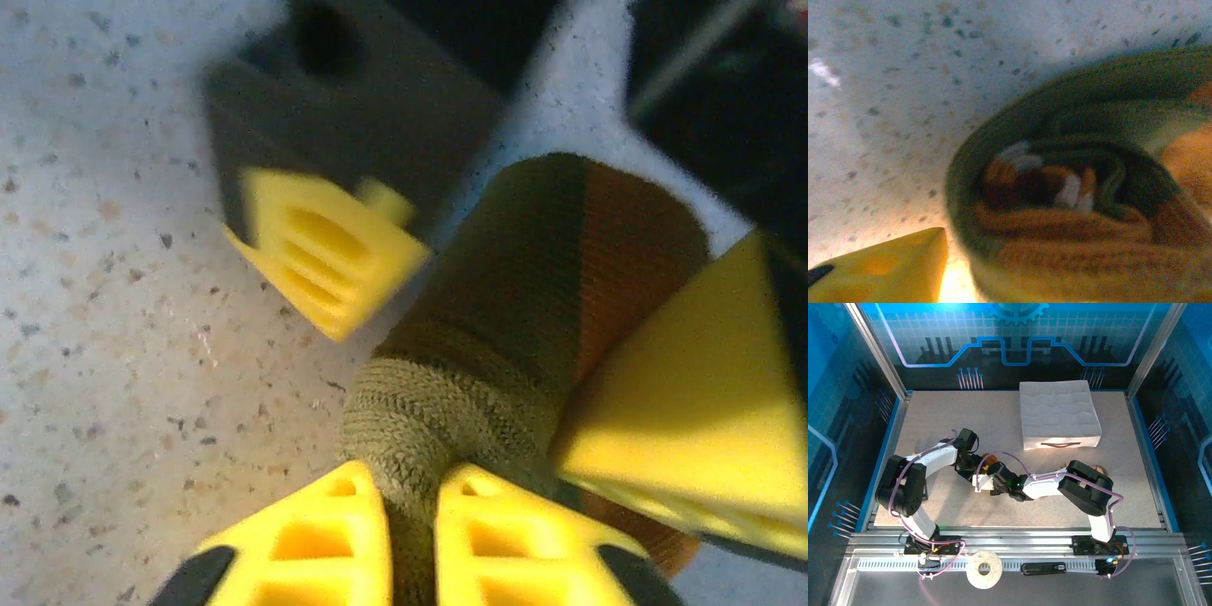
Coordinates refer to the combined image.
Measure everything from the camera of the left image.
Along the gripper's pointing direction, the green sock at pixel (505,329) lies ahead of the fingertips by 19 millimetres.
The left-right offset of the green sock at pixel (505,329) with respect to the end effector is 18 millimetres right.
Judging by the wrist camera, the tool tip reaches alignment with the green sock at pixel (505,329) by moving up.
